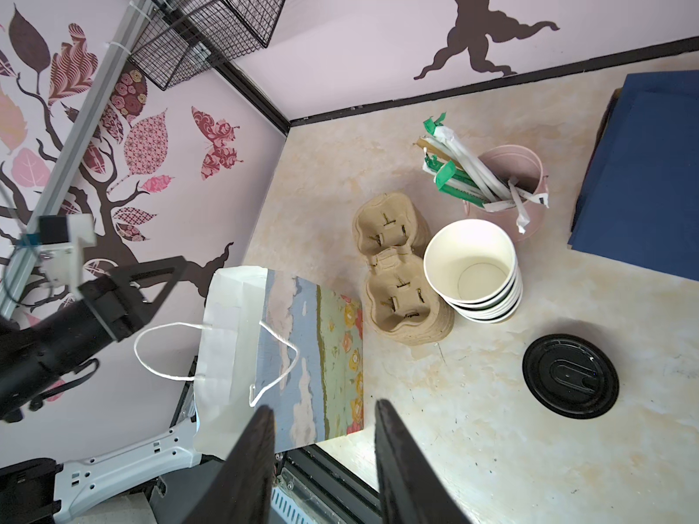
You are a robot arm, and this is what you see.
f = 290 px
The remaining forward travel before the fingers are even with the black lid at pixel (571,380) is 7.8 in.
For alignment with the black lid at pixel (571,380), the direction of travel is right.
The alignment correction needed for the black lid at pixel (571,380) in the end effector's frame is 12.0 in to the right and 8.2 in down.
